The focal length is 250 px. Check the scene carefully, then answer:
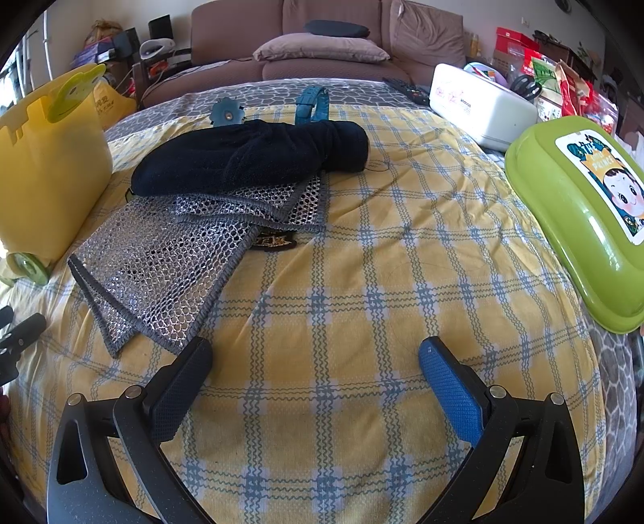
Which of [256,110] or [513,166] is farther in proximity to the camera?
[256,110]

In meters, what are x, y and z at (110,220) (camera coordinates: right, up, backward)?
(-0.143, 0.033, -0.126)

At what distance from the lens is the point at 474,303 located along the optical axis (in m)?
0.122

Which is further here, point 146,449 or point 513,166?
point 513,166

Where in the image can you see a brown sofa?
(322,44)

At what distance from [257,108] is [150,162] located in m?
0.244

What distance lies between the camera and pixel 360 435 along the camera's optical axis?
84 mm

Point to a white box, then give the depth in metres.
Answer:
(478, 105), 0.225 metres

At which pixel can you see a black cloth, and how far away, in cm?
[250, 155], 13.9 cm

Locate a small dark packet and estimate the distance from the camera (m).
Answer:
(276, 241), 0.146 m

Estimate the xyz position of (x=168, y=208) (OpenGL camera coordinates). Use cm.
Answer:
(-10.6, 4.2, -15.1)

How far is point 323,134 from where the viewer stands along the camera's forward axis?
6.63 inches

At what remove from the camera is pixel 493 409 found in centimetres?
5.3

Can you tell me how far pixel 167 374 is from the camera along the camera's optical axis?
0.239ft

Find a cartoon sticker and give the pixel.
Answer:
(618, 187)

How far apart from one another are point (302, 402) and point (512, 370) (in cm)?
11.4

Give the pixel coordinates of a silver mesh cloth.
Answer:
(173, 258)

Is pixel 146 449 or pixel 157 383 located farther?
pixel 157 383

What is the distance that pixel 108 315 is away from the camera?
4.46 inches

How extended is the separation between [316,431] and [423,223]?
0.470ft

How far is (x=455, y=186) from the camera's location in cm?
19.0

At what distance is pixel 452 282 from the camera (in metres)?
0.131

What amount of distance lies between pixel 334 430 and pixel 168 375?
0.069 metres
